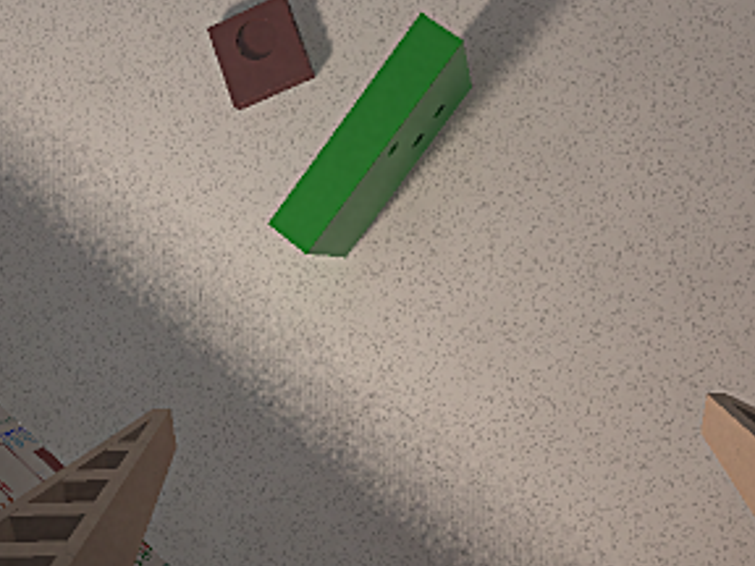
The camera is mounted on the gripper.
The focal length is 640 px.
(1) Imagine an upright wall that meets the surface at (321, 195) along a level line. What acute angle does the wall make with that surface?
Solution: approximately 90 deg
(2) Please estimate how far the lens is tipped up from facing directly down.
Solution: approximately 11 deg
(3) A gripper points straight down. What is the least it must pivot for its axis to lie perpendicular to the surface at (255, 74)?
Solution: approximately 1 deg
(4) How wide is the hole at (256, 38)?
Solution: approximately 1.5 inches
